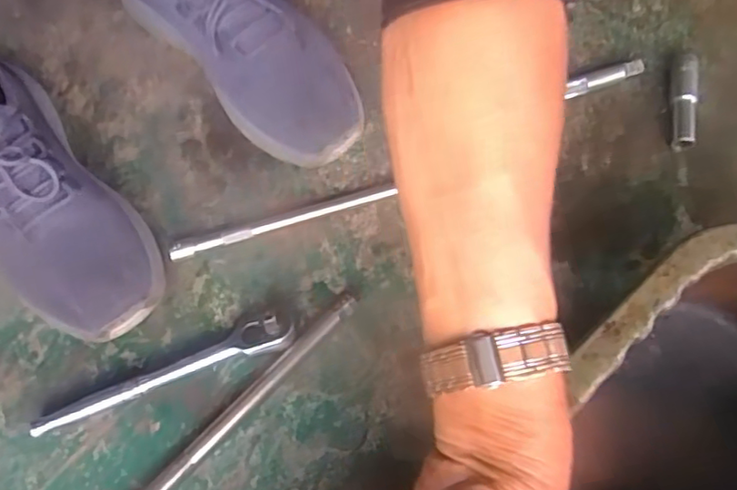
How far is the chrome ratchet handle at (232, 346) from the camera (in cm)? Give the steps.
Edges: (33, 422), (295, 327)
Real size ≈ 20.0 cm
Size in pixels = √((295 - 33)² + (422 - 327)²) = 279 px
Focal length ≈ 590 px
Depth = focal length × real size / size in pixels = 590 × 20.0 / 279 = 42.3 cm
